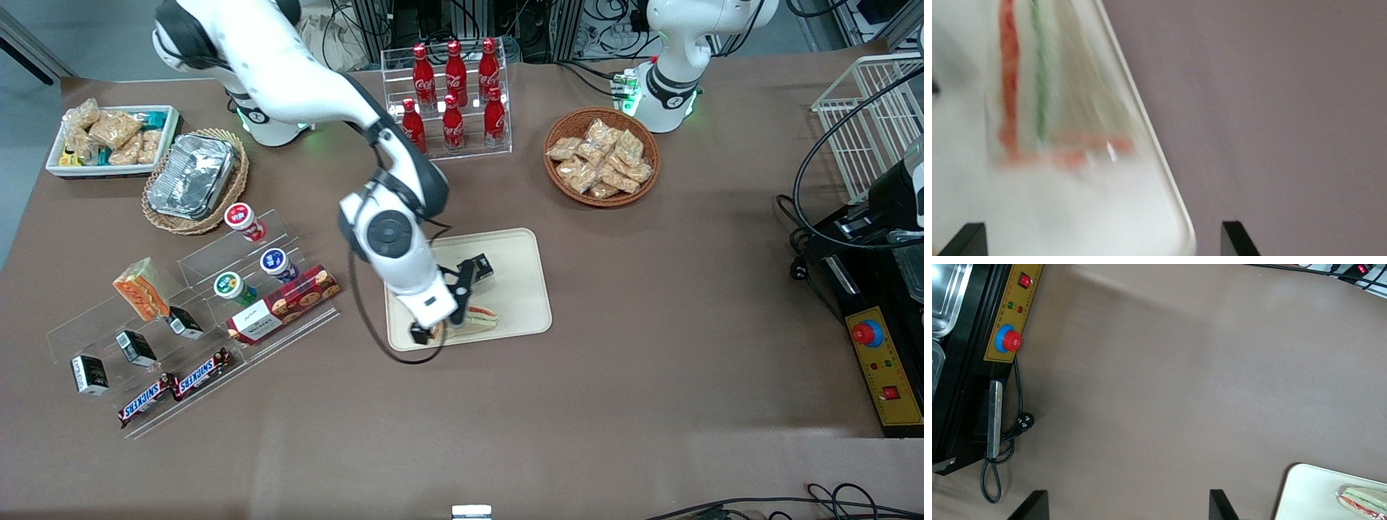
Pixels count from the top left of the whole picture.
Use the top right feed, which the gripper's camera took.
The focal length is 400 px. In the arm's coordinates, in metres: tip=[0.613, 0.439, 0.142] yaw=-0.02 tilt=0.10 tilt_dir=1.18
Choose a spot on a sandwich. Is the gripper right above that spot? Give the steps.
Sandwich: pixel (1046, 79)
Spot straight below the gripper: (1114, 152)
Error right in the picture: about -0.039 m
Error up in the picture: about 0.056 m
Picture right, in the arm's axes = (cos(yaw), sin(yaw)) = (cos(-0.02), sin(-0.02)) = (1.000, -0.020)
Picture up, in the arm's axes = (-sin(yaw), cos(yaw)) = (0.020, 1.000)
Move = error right * picture right + error up * picture up = -0.039 * (1.000, -0.020) + 0.056 * (0.020, 1.000) = (-0.038, 0.057) m
New position = tip + move = (0.613, 0.439) + (-0.038, 0.057) = (0.575, 0.496) m
Length of the move = sqrt((-0.038)^2 + 0.057^2) = 0.069 m
Lined up (within 0.02 m)? 0.069 >= 0.02, so no
